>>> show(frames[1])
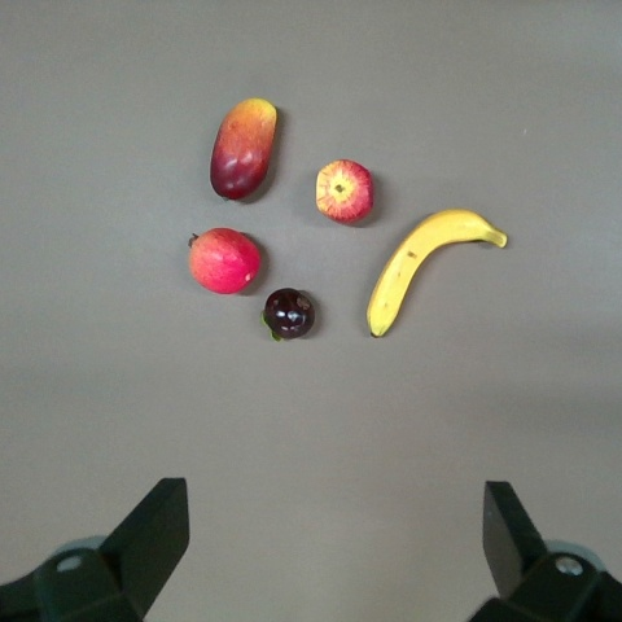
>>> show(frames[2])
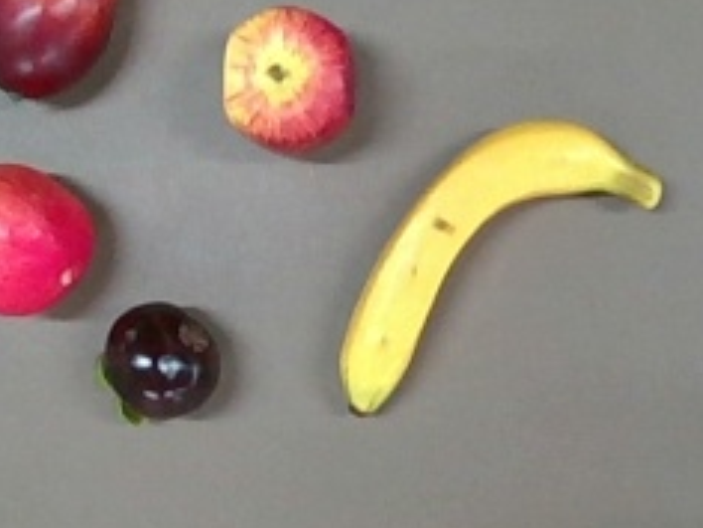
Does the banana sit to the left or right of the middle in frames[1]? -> right
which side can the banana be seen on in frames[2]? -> right
